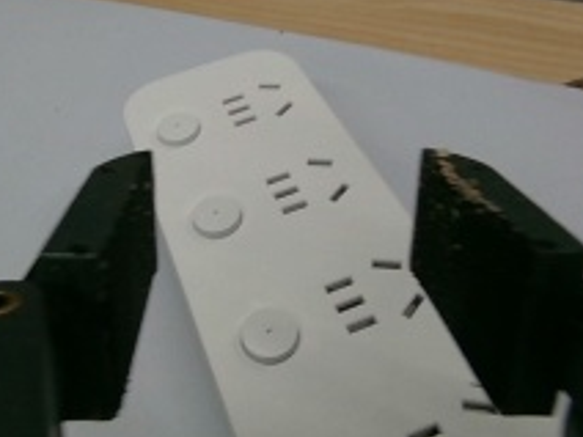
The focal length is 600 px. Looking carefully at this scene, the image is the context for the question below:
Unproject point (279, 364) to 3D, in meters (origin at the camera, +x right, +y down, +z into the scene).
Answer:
(-0.003, 0.034, 0.143)

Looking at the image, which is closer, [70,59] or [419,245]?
[419,245]

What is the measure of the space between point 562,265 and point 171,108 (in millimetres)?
154

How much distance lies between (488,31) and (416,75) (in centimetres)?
8.1

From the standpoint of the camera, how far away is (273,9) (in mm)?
338

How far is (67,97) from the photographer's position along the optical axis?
26.7 cm

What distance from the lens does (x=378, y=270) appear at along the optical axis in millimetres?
156

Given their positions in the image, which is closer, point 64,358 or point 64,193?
point 64,358

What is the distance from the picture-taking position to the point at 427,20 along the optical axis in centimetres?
31.8

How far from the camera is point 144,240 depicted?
0.306 feet

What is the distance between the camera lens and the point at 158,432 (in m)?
0.170

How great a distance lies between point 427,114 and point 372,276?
0.353 ft

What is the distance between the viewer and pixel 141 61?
27.8 centimetres

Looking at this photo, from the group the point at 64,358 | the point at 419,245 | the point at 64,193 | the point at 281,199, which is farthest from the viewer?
the point at 64,193

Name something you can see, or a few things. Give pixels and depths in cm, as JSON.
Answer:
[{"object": "power strip", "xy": [303, 309], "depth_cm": 15.1}]

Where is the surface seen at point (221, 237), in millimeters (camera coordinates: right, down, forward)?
(-20, 5, 168)

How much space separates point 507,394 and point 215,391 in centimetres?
10.9

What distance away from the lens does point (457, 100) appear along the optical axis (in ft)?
0.798
